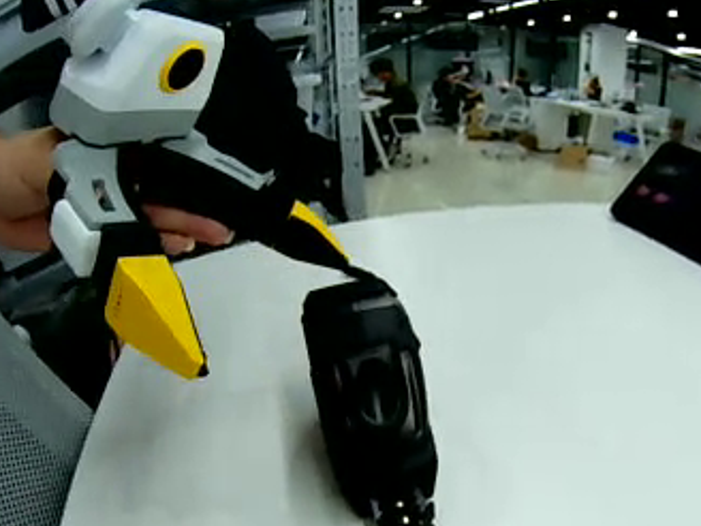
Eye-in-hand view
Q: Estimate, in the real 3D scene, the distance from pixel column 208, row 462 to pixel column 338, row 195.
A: around 95.9 cm
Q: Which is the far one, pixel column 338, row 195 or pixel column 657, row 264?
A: pixel column 338, row 195
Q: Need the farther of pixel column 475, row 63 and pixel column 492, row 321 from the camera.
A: pixel column 475, row 63
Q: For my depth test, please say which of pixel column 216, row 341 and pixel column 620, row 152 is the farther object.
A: pixel column 620, row 152
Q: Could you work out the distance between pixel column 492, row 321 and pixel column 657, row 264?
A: around 22.7 cm
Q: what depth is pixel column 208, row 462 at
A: around 23.7 cm
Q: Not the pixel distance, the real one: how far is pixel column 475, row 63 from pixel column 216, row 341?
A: around 598.2 cm
